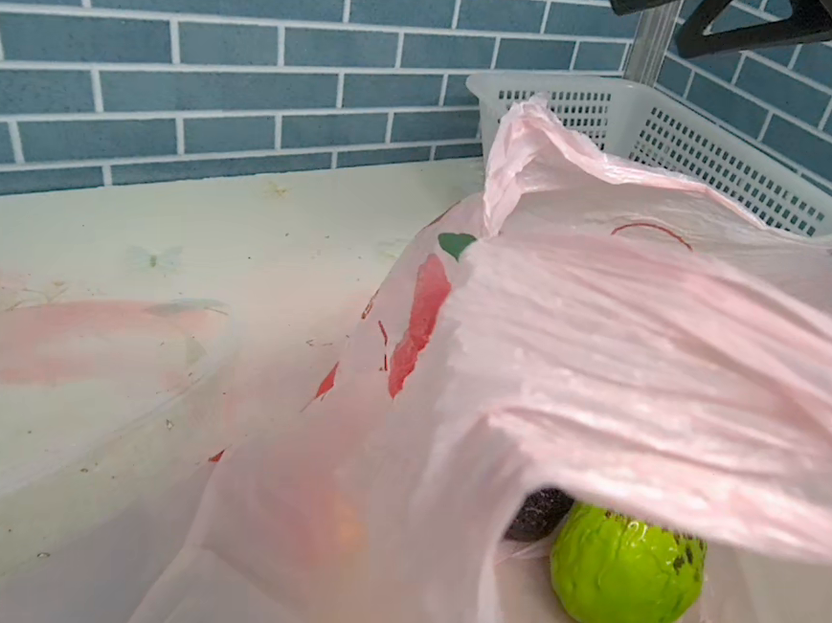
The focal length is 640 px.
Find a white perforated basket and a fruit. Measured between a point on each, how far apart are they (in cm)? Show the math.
White perforated basket: pixel (616, 110), depth ≈ 80.6 cm
Fruit: pixel (622, 565), depth ≈ 28.2 cm
Offset in the image plane ≈ 32.5 cm
Depth offset = 80.6 - 28.2 = 52.4 cm
Total distance = sqrt(offset in the image plane^2 + depth offset^2) = sqrt(32.5^2 + 52.4^2) = 61.7 cm
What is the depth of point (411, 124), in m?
0.741
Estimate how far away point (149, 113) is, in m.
0.580
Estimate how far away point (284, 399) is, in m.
0.412
